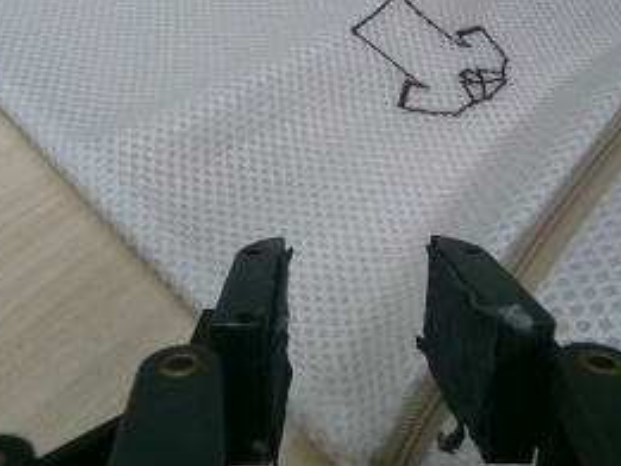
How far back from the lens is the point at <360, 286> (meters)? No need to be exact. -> In this image, the depth of the point at <360, 286> is roughly 0.16 m.
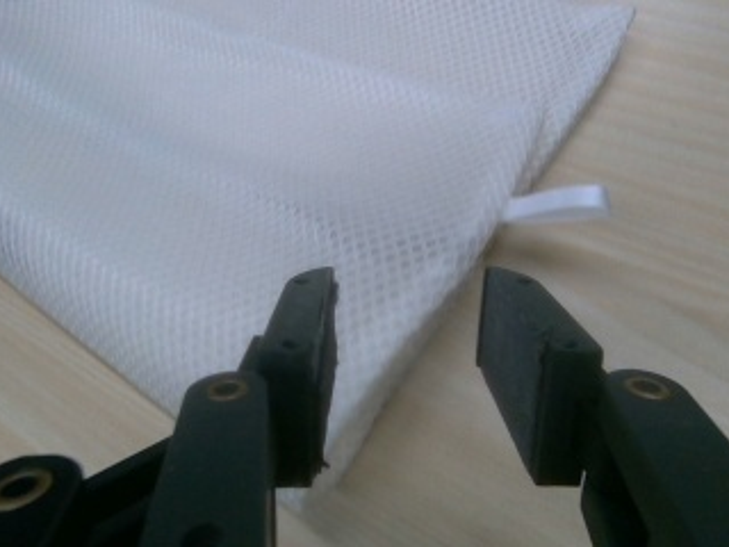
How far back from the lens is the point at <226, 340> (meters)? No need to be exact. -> In this image, the depth of the point at <226, 340> is roughly 0.16 m.
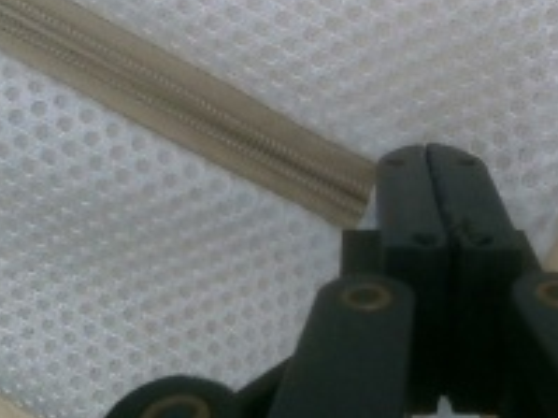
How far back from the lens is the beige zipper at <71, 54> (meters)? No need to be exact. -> In this image, the depth of the beige zipper at <71, 54> is roughly 0.11 m.
